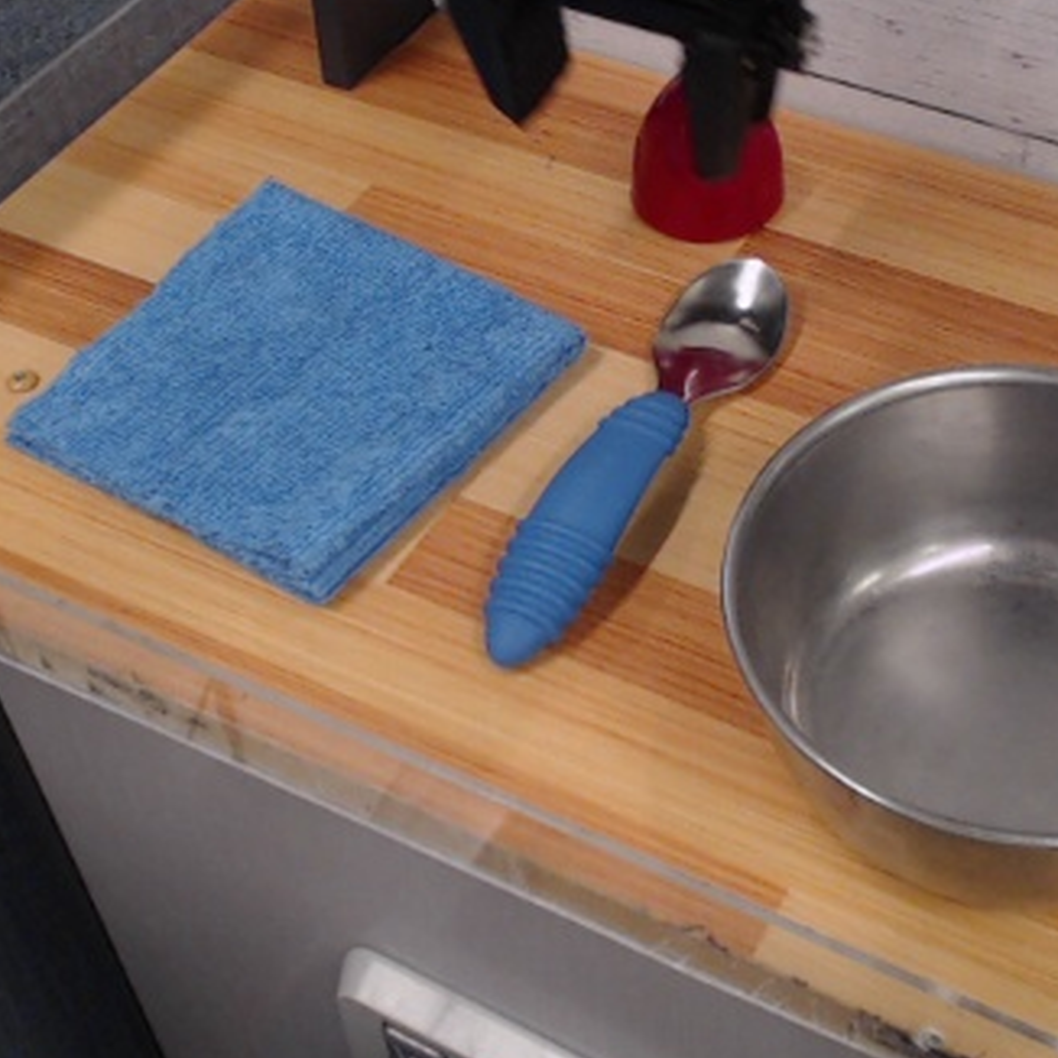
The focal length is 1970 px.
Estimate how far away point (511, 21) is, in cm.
47.5
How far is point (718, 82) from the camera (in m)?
0.445
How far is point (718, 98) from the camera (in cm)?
44.9
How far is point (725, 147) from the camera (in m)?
0.464
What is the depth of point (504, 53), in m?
0.477
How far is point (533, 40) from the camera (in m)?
0.489
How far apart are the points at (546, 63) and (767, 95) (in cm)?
6.0
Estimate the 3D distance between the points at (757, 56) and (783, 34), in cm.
1.0
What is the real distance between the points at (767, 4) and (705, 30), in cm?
1.6
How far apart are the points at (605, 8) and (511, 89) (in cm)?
4.0
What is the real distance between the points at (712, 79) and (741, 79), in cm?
0.7
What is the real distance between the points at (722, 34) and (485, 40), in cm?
6.8
